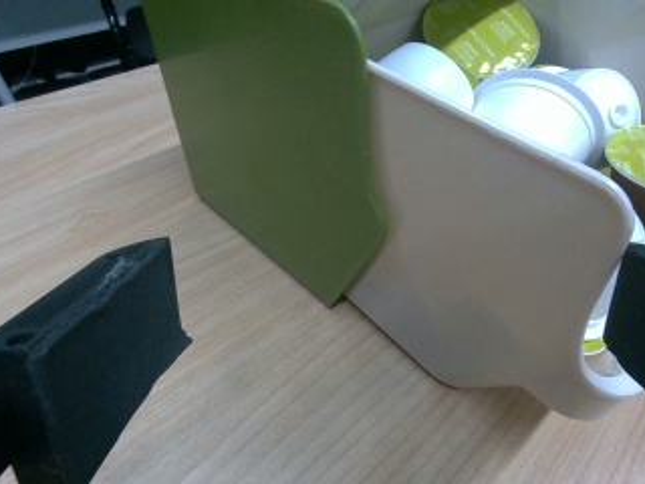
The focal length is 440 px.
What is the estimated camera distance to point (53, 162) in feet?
0.996

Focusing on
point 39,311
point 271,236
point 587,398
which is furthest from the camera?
point 271,236

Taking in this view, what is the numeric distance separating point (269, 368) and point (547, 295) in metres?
0.122

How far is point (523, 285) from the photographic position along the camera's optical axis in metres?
0.096

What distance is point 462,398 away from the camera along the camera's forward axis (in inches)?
6.61

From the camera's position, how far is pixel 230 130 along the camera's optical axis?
0.623 ft

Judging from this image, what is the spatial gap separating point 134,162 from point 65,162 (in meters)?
0.046

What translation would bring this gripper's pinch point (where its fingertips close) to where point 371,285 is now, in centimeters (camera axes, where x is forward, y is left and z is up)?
(6.0, -0.3, -1.0)

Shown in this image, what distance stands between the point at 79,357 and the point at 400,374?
0.137 meters

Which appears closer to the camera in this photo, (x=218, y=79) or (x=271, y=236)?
(x=218, y=79)

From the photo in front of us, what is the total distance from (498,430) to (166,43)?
0.696 feet

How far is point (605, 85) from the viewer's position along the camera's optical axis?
169mm

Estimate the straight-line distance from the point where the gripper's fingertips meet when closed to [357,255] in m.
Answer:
0.047

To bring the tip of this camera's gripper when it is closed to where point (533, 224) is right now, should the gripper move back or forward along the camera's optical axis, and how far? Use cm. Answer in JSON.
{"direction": "back", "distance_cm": 2.7}

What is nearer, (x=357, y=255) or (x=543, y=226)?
(x=543, y=226)

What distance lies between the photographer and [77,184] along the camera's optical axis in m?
0.284

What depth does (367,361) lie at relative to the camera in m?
0.182

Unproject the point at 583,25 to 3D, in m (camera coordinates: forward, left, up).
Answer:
(0.186, -0.116, 0.096)

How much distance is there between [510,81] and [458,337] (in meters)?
0.103

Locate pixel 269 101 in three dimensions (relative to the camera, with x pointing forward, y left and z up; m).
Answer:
(0.156, 0.019, 0.050)

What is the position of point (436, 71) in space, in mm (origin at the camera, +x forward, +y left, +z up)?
(178, -47, 70)

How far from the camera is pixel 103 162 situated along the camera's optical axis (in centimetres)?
30.1

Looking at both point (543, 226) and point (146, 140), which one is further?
point (146, 140)

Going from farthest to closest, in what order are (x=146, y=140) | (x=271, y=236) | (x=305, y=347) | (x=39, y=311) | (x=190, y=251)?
(x=146, y=140) > (x=190, y=251) > (x=271, y=236) > (x=305, y=347) > (x=39, y=311)

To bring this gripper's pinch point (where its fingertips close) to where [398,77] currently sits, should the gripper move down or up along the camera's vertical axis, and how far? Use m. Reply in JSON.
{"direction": "up", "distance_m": 0.049}

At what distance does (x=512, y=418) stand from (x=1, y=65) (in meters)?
2.096

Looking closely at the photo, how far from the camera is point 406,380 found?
0.574ft
